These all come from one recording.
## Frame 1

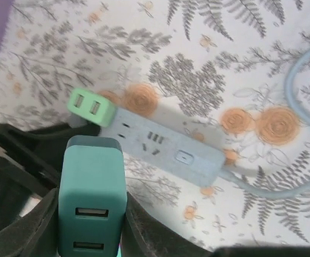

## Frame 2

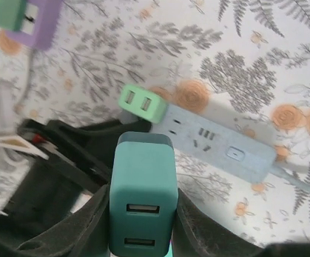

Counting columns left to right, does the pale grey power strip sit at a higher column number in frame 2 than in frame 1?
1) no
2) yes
2)
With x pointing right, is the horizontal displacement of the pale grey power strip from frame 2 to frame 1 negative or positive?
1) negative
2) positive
1)
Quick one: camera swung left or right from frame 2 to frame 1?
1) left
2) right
2)
